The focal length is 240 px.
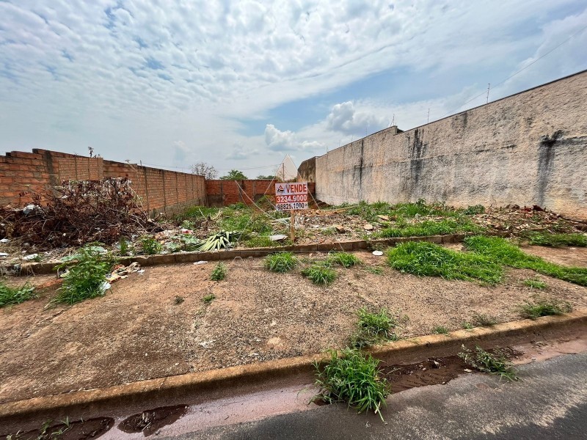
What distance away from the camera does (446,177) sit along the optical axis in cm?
768

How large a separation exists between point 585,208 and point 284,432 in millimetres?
7033

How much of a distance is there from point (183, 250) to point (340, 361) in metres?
3.77

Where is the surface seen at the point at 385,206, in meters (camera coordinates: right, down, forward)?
(3.50, -0.52, 9.16)

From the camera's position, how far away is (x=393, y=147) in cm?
984

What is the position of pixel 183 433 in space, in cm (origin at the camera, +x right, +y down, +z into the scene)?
(-67, 130, 146)

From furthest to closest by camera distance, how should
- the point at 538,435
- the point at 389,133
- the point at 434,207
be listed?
the point at 389,133 → the point at 434,207 → the point at 538,435

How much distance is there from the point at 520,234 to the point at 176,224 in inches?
323

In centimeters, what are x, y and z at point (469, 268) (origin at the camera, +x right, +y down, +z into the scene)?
(251, 70, 344)

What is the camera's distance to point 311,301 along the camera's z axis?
9.12 ft

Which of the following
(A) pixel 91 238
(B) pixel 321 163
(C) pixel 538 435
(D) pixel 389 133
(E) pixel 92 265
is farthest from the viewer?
(B) pixel 321 163

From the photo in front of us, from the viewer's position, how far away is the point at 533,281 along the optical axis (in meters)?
3.01

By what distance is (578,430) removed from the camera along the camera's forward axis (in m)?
1.38

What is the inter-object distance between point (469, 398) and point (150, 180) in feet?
28.3

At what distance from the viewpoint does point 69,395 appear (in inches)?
64.3

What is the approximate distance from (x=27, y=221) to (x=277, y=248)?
460 centimetres

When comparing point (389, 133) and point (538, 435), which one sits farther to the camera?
point (389, 133)

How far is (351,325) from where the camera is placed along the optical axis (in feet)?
7.57

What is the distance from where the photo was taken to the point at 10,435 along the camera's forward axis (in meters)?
1.46

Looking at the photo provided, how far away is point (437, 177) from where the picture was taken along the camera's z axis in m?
7.97

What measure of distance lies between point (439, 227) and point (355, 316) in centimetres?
383

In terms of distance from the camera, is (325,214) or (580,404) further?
(325,214)

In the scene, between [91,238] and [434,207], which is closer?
[91,238]
